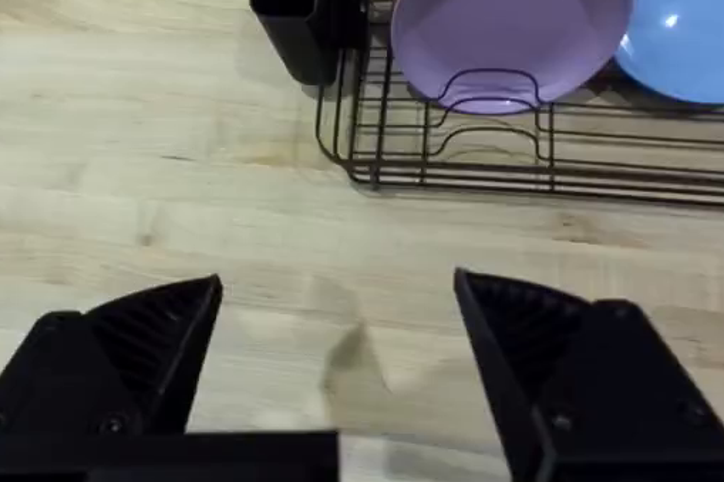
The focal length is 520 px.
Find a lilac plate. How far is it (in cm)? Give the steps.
Position in the image: (544, 33)
Endpoints: (394, 51), (613, 51)
Size in the image = 613 − 394 = 219 px
True size ≈ 17.2 cm
Depth = focal length × true size ÷ size in the image = 520 × 17.2 ÷ 219 = 40.8 cm
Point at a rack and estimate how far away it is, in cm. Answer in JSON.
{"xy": [619, 144], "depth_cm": 46.3}
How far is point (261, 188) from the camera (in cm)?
48.9
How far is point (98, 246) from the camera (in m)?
0.491
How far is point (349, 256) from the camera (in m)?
0.462
